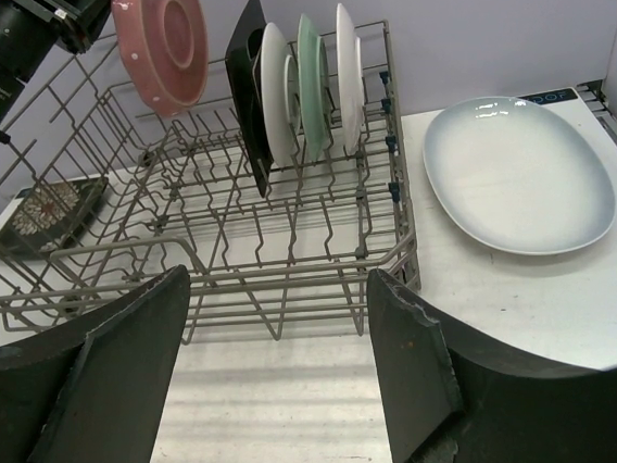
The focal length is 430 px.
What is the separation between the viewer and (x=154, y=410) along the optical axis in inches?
4.48

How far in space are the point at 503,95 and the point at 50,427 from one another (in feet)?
2.56

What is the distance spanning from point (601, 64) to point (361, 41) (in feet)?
1.21

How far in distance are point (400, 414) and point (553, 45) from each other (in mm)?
714

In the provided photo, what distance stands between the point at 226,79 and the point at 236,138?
0.10 m

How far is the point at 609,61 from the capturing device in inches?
25.69

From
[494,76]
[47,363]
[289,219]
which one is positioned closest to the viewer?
[47,363]

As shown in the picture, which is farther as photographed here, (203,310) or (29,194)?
(29,194)

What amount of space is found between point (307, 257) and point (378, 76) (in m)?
0.34

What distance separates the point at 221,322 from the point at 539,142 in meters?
0.49

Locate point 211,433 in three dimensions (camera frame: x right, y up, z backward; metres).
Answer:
(-0.100, -0.207, -0.431)

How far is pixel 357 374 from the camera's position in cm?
43.7

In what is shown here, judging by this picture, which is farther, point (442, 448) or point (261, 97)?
point (261, 97)

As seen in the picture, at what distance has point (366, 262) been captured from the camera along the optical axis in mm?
336

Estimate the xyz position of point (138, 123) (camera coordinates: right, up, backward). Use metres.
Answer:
(-0.321, 0.204, -0.789)

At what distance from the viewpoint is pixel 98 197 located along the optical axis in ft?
2.58

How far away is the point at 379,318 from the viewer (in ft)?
0.43

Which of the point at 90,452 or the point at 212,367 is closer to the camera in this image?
the point at 90,452

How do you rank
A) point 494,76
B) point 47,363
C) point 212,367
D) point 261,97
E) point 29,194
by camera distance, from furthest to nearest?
point 29,194
point 494,76
point 261,97
point 212,367
point 47,363

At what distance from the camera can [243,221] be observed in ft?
2.09

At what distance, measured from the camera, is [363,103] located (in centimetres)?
55.5

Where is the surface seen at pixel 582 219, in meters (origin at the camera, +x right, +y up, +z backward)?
(0.306, 0.014, -0.481)

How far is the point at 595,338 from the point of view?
1.318 ft
